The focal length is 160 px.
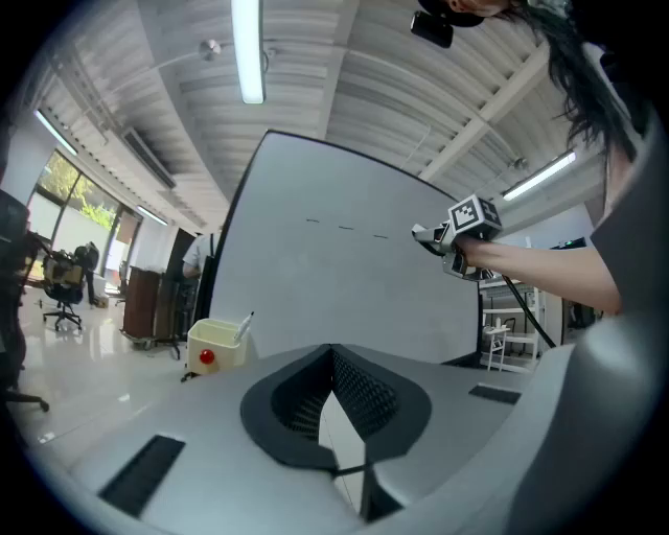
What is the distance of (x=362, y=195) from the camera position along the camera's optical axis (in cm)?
44.4

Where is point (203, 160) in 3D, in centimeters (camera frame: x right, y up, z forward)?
(-175.3, 142.9, 150.1)

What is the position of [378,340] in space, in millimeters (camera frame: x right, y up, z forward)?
(118, -196, 390)

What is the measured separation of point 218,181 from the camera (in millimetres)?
2010

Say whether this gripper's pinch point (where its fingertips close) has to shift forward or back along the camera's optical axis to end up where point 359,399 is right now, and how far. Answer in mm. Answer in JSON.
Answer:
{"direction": "back", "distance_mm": 41}

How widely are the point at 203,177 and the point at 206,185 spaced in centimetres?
23.5

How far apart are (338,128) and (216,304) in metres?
1.843

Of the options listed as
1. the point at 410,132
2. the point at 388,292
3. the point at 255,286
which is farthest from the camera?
the point at 410,132

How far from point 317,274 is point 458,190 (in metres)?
2.630

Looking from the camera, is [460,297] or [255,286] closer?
[255,286]

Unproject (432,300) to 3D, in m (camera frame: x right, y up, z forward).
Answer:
(0.315, -0.108, 0.456)

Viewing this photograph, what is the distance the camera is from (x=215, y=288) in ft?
1.008

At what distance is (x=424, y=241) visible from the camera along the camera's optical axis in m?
0.323

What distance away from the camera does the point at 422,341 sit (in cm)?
42.5

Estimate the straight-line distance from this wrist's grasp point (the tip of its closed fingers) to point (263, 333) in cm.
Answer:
28.7

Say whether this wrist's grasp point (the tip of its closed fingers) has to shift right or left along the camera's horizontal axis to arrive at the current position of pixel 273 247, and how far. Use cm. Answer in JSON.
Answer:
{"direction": "left", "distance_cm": 15.3}

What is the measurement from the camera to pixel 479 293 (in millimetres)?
539

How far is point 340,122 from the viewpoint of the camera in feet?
4.092

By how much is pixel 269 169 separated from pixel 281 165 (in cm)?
3.8

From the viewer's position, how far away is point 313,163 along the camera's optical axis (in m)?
0.420

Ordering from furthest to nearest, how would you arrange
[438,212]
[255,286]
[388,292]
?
1. [438,212]
2. [388,292]
3. [255,286]

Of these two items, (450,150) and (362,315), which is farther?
(450,150)

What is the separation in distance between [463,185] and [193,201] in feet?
16.133

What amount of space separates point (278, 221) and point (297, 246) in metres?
0.080

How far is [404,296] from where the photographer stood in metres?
0.430

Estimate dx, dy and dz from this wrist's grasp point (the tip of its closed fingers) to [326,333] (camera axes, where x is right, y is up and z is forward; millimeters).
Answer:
(-27, -107, 249)

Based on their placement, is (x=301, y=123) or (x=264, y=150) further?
(x=301, y=123)
